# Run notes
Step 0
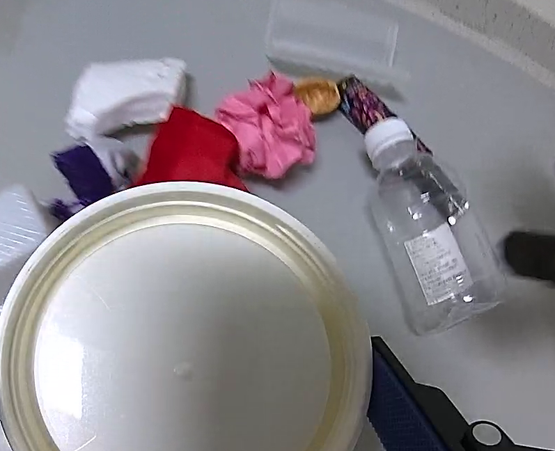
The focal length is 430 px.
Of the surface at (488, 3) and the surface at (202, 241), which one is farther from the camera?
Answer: The surface at (488, 3), by depth.
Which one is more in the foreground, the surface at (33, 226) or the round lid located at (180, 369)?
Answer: I'd say the round lid located at (180, 369).
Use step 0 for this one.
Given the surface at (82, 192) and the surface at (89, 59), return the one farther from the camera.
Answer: The surface at (89, 59) is more distant.
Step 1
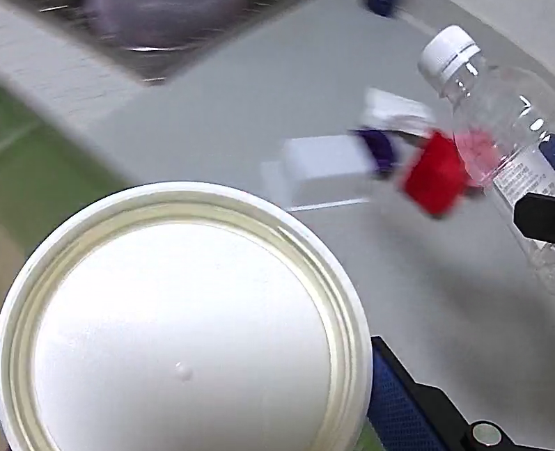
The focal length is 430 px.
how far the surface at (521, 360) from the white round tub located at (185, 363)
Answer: They're about 34.3 cm apart.
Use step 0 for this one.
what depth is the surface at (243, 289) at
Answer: Somewhere near 10.9 cm.
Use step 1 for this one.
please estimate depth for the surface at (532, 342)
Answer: Approximately 33.7 cm.
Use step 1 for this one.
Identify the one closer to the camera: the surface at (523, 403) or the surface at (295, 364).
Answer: The nearer one is the surface at (295, 364).
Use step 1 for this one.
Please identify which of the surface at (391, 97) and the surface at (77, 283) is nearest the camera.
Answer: Going with the surface at (77, 283).
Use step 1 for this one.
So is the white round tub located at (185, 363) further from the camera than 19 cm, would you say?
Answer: no
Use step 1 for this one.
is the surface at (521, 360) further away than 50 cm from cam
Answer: no
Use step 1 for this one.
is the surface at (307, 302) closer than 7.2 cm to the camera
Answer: no
